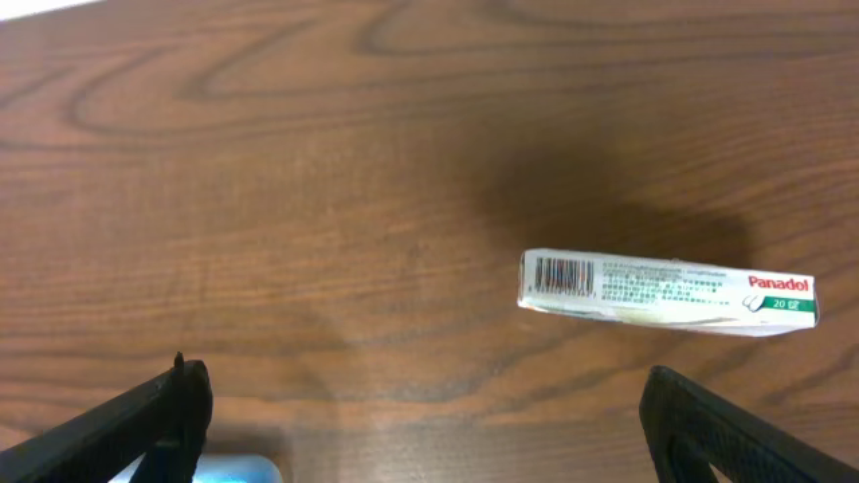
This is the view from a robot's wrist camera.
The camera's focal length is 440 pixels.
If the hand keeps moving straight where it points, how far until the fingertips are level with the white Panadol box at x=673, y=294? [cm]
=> Roughly 9.1 centimeters ahead of the tips.
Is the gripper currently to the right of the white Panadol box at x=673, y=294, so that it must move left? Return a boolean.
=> False
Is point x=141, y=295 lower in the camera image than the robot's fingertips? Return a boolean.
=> False.
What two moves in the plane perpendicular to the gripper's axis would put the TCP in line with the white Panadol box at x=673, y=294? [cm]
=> Go 10.8 centimeters to the right and 2.9 centimeters down.
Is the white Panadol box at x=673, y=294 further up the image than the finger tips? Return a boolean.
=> True.
